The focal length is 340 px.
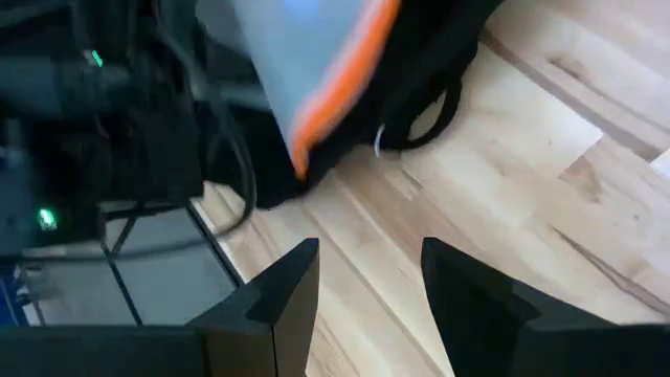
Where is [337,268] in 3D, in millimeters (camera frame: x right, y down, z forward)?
(2, 82, 360)

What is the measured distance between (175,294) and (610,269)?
2260 millimetres

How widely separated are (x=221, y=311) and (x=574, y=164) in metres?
0.268

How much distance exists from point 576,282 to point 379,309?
0.548ft

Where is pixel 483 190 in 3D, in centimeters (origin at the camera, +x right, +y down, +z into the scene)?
(12.0, 0.0, 27.8)

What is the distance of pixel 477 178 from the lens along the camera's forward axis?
279 mm

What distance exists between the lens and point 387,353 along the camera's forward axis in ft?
1.088

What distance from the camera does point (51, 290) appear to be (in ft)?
10.031

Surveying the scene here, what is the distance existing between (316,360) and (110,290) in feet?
8.855

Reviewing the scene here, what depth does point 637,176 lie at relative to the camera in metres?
0.225

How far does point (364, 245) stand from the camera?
34.0 cm

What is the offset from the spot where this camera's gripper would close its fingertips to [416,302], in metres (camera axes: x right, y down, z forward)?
(0.063, 0.084, 0.204)

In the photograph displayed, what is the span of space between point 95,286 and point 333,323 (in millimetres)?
2943

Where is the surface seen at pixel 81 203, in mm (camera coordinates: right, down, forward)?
(-165, 8, 218)

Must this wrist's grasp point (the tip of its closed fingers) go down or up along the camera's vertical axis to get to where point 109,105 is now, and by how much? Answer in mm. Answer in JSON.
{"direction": "up", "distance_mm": 73}

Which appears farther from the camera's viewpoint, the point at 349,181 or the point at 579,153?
the point at 349,181

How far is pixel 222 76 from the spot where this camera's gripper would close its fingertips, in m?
0.186

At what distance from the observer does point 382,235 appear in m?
0.328

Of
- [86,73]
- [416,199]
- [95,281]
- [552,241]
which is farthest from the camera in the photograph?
[95,281]

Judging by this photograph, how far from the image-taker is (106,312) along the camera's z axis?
8.232 ft

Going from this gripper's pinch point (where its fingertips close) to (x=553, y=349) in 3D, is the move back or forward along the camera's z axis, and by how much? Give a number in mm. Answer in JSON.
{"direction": "back", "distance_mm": 59}

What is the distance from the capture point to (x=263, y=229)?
16.45 inches

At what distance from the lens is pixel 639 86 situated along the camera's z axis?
0.730 feet

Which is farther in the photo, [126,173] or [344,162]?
[344,162]

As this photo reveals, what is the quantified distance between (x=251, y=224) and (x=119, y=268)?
2538mm

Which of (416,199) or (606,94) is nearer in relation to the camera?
(606,94)

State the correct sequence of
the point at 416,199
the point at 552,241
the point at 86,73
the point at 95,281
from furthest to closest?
the point at 95,281
the point at 416,199
the point at 552,241
the point at 86,73
